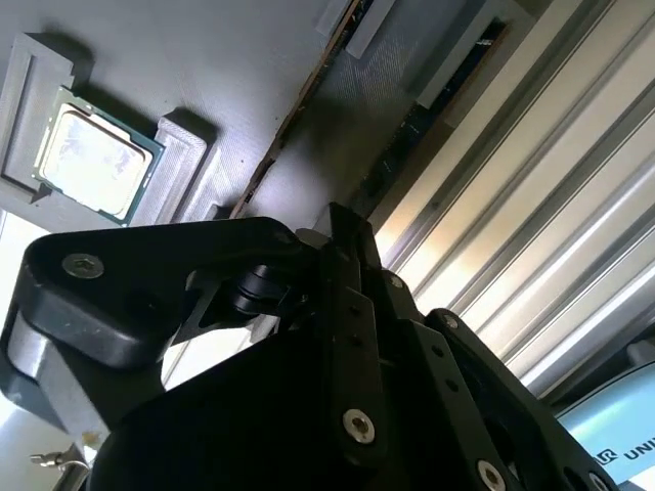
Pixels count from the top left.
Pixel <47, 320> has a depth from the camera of 67 millimeters.
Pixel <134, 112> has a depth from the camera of 143 millimeters.
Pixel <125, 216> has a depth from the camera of 150 millimeters.
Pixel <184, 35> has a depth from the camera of 133 millimeters.
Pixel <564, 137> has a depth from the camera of 154 millimeters.
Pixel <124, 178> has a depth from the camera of 143 millimeters.
